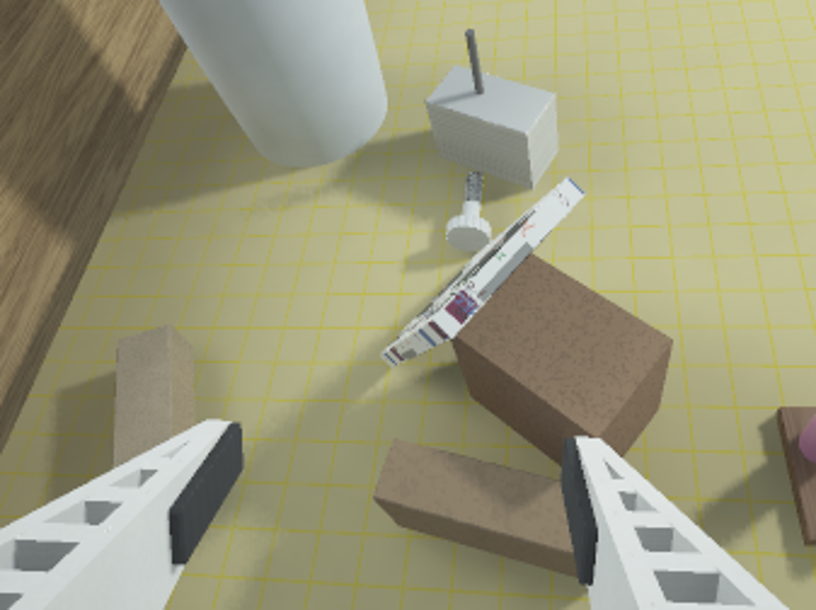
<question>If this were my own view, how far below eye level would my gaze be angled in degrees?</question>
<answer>57 degrees</answer>
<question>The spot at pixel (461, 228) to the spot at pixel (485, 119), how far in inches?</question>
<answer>2.9 in</answer>
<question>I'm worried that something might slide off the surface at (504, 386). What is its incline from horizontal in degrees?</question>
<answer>89 degrees</answer>
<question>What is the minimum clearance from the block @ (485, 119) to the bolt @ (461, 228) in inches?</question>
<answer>0.5 in</answer>
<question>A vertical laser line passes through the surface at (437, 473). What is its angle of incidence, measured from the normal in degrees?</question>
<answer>0 degrees</answer>
